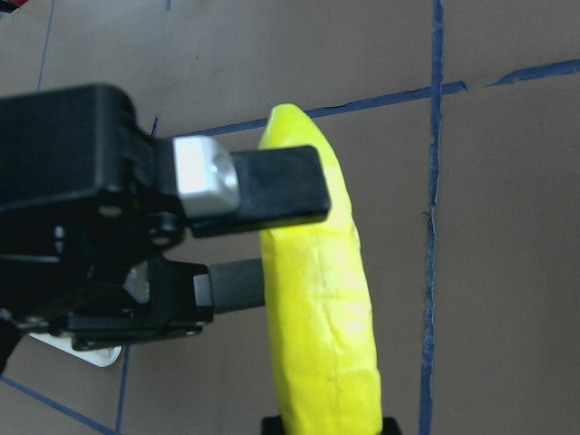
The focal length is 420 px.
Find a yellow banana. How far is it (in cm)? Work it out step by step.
Location: (327, 380)
Edge pixels: (264, 277), (361, 265)
Apparent size = √((361 − 264)² + (277 − 265)²) = 98 px
Actual size ≈ 3.2 cm
Depth = focal length × actual size ÷ apparent size = 420 × 3.2 ÷ 98 = 13.7 cm
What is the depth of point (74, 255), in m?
0.115
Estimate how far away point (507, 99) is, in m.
0.334
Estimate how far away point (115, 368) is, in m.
0.570
